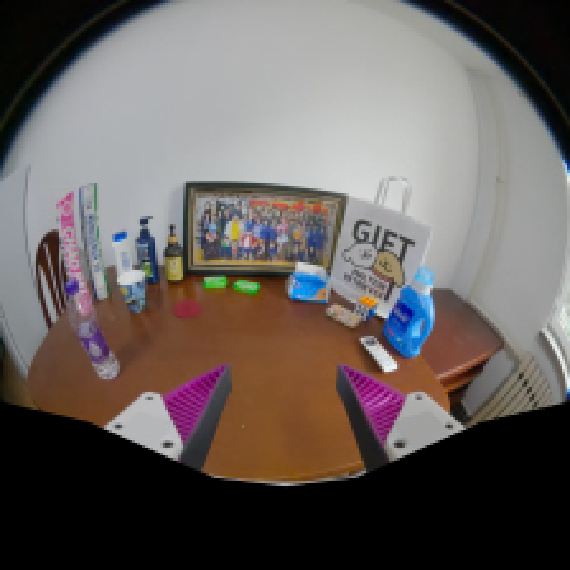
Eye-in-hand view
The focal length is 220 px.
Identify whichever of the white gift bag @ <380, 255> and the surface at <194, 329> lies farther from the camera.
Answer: The white gift bag @ <380, 255>
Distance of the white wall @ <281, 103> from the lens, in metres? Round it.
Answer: 0.62 m
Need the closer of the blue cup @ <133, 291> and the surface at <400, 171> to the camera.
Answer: The blue cup @ <133, 291>
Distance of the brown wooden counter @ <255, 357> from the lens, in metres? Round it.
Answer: 0.49 m
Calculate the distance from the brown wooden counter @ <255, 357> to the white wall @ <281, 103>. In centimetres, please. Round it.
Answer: 86 cm
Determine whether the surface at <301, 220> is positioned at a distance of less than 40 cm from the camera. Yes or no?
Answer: No
